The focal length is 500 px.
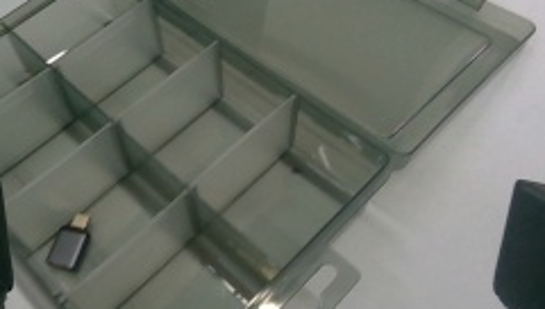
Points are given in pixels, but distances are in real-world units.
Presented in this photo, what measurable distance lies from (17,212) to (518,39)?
274 millimetres

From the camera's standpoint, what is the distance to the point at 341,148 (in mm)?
253

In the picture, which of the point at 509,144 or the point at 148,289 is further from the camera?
the point at 509,144

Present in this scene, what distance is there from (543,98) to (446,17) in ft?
0.231

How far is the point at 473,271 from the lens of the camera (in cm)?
22.2

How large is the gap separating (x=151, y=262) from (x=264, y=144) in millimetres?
71

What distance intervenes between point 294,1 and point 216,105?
0.093 meters

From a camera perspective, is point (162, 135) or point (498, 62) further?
point (498, 62)

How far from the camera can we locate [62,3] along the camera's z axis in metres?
0.262

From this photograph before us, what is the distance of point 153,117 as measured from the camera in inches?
8.93

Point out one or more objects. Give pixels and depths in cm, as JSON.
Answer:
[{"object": "short metal plug", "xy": [69, 246], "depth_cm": 21.0}]

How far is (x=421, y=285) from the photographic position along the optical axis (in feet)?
0.714

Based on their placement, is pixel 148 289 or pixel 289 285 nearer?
pixel 289 285

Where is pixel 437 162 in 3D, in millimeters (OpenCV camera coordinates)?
(78, 4, 252)

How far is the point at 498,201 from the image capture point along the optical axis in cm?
24.1

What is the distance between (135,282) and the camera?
20.1cm

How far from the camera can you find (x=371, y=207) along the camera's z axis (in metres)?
0.236

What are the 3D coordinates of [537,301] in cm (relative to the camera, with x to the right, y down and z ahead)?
(4.3, 2.4, 8.8)
